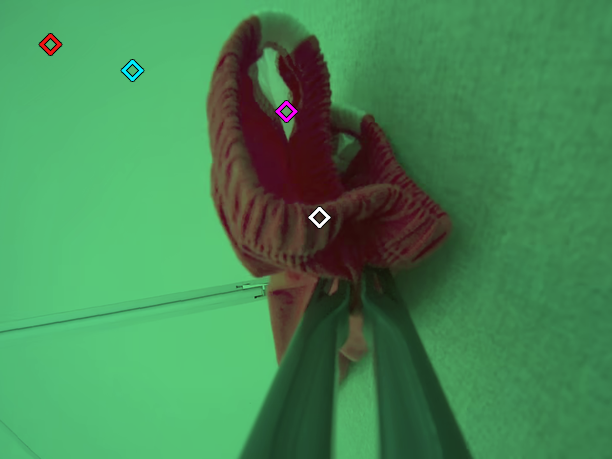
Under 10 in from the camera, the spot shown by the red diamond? no
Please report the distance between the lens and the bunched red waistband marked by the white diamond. roughly 3.1 in
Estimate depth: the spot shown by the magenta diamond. roughly 4.4 in
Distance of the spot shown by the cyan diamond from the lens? roughly 22.0 in
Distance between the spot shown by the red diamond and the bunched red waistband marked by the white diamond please roughly 26.0 in
